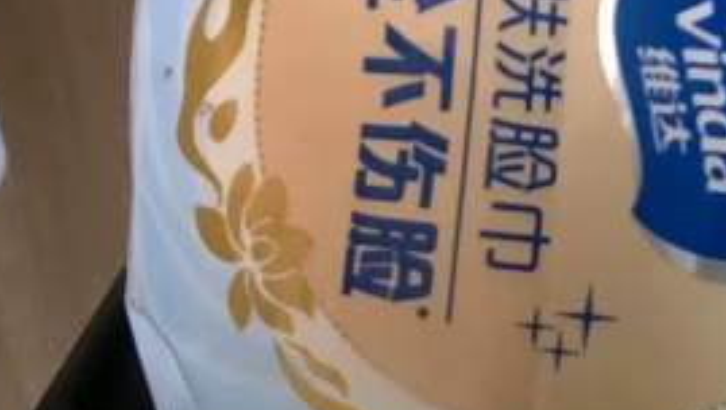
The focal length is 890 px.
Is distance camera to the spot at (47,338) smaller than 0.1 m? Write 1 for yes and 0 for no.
0
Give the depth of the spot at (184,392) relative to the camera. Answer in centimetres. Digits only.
8.3
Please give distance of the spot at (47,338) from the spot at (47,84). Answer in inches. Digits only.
2.9
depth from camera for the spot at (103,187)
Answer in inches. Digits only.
10.9
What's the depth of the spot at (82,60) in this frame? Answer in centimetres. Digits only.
26.3
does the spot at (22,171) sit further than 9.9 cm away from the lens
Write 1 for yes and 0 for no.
1
